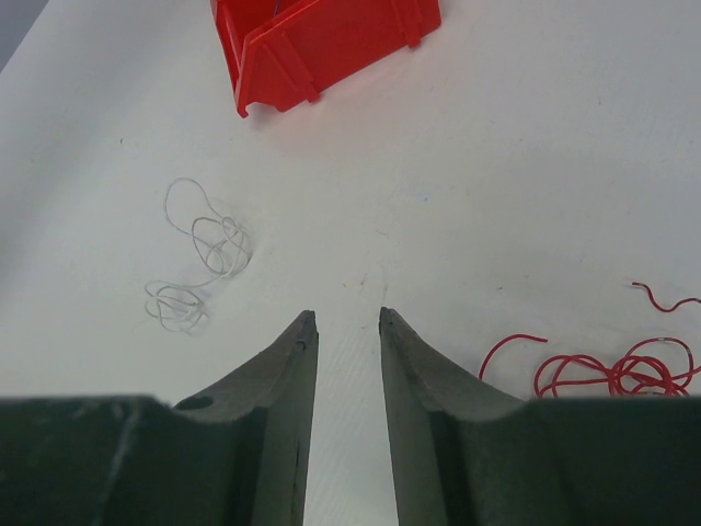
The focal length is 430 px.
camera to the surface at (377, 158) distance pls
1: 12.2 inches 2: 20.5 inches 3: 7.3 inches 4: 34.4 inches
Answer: 1
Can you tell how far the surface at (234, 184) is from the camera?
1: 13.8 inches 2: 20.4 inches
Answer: 1
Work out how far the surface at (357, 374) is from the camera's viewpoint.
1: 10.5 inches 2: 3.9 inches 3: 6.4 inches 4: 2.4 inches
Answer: 1
